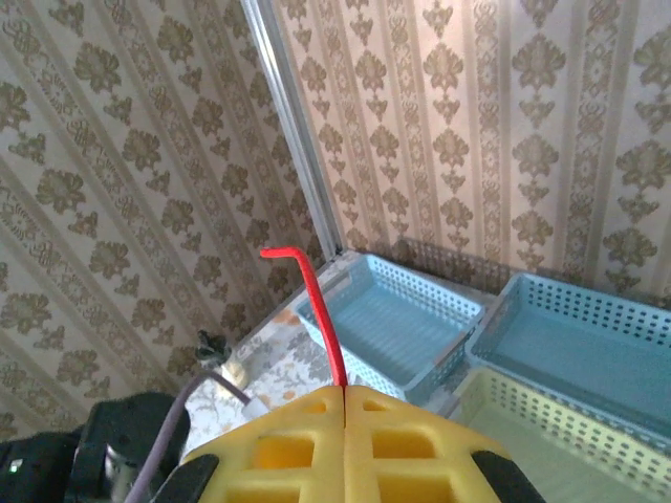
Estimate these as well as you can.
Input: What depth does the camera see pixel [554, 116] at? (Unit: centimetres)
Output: Somewhere near 56.8 centimetres.
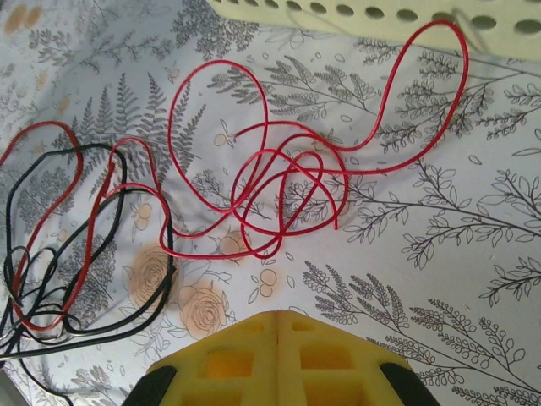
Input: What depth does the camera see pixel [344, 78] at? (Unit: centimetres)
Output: Somewhere near 17.2 centimetres.
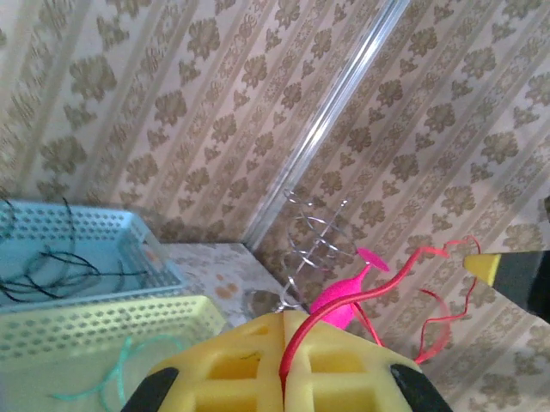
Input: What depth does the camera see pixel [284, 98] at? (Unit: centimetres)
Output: Somewhere near 79.3 centimetres.
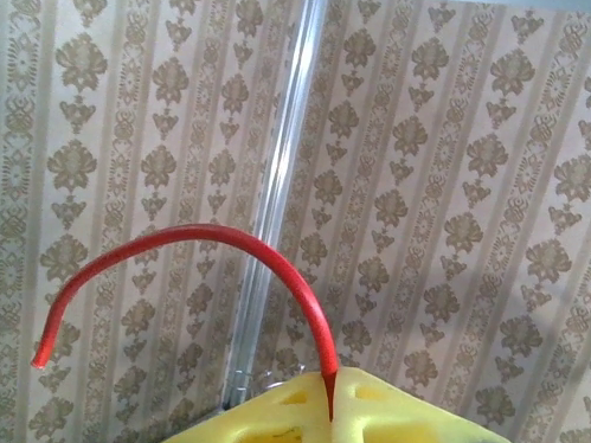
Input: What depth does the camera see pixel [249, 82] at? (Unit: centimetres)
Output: Somewhere near 84.7 centimetres.
